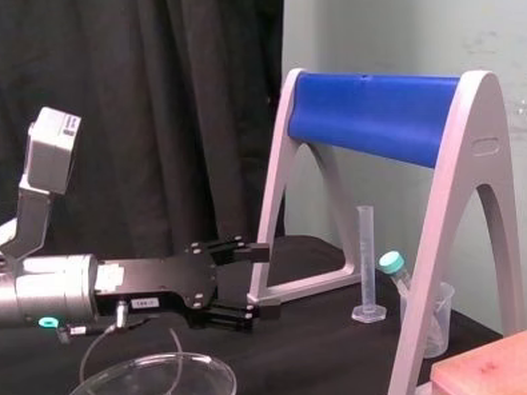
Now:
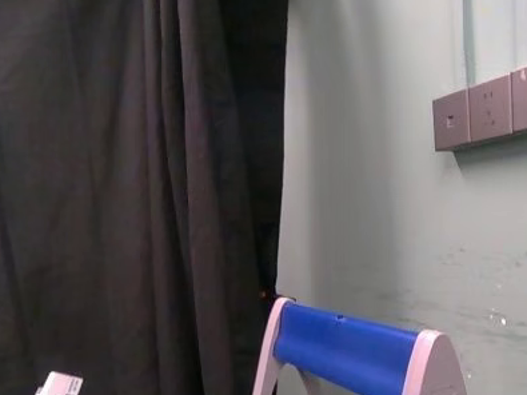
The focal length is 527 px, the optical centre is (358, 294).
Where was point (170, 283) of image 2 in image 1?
[165, 78]
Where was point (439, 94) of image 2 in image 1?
out of view
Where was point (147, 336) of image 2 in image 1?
[146, 142]
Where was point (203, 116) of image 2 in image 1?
out of view
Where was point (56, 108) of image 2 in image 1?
out of view
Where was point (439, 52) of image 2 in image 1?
out of view
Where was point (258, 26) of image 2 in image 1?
out of view
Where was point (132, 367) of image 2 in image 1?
[134, 176]
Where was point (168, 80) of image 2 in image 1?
out of view
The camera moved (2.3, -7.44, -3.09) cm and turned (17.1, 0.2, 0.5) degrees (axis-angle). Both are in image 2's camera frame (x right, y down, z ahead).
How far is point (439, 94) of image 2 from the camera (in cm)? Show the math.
Match in image 1: out of view, so can't triangulate
Depth by eye ≈ 93.1 cm
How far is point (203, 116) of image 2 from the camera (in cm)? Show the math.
Match in image 1: out of view, so can't triangulate
Depth by eye ≈ 97.7 cm
